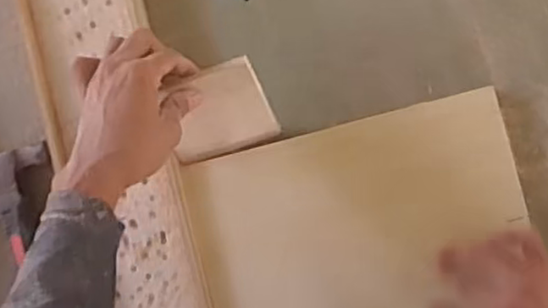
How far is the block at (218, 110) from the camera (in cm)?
59.9
